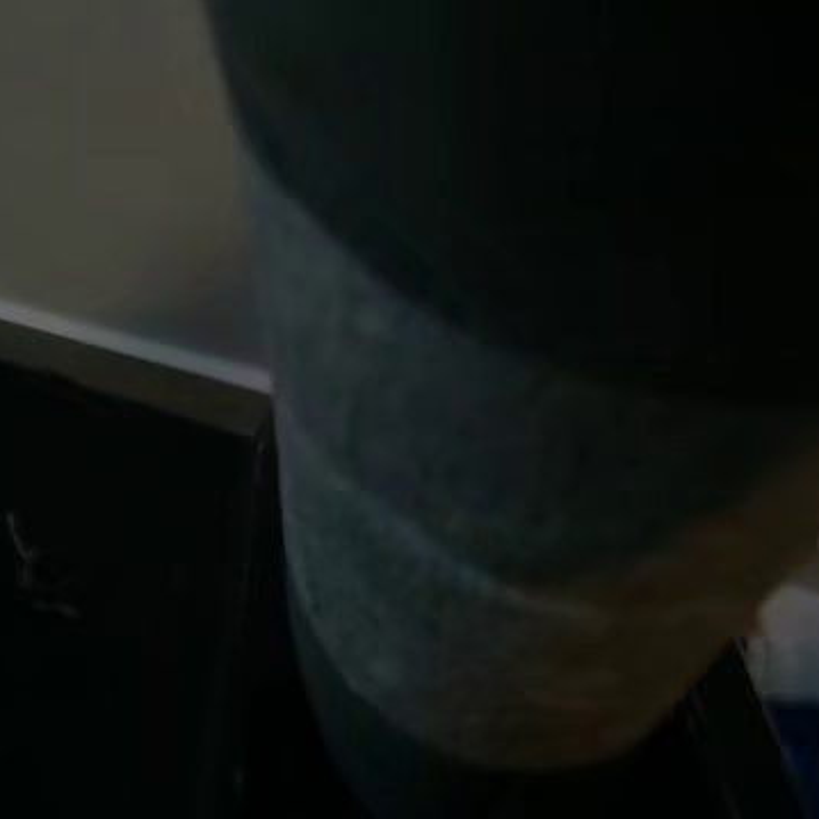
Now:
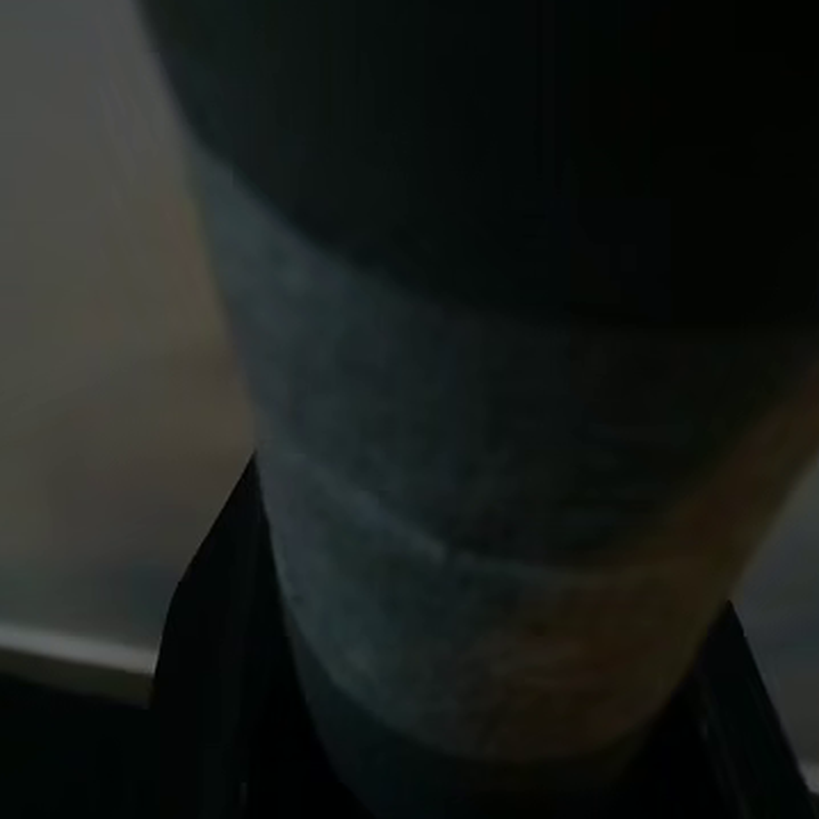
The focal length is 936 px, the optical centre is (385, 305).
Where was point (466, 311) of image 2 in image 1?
moved
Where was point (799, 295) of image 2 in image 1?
on the gripper
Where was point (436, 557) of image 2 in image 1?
on the gripper
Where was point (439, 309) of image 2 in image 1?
moved
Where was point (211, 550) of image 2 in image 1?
on the gripper
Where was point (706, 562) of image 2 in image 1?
on the gripper
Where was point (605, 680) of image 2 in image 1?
on the gripper
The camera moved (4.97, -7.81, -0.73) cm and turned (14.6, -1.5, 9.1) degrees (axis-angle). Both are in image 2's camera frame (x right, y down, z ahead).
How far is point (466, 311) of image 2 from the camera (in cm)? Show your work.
Match in image 1: it moved, so can't triangulate
Depth ≈ 4.6 cm
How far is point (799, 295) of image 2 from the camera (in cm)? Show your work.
Match in image 1: it moves with the camera, so can't triangulate
Depth ≈ 4.7 cm
